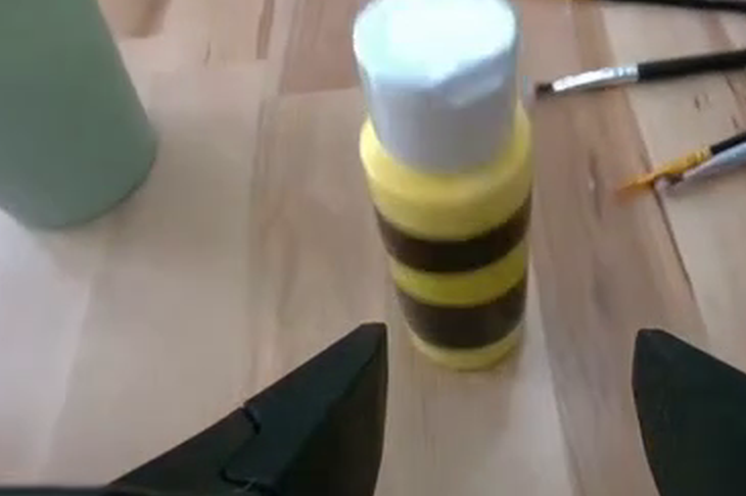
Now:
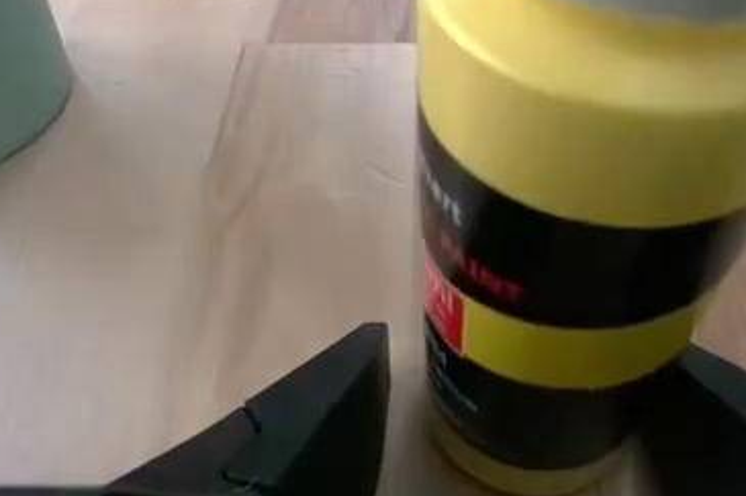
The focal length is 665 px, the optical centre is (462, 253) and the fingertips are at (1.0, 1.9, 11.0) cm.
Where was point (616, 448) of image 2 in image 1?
[513, 328]
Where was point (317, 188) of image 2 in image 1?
[322, 201]
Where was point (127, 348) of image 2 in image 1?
[221, 320]
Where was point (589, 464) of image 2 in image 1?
[496, 345]
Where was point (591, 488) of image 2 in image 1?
[506, 355]
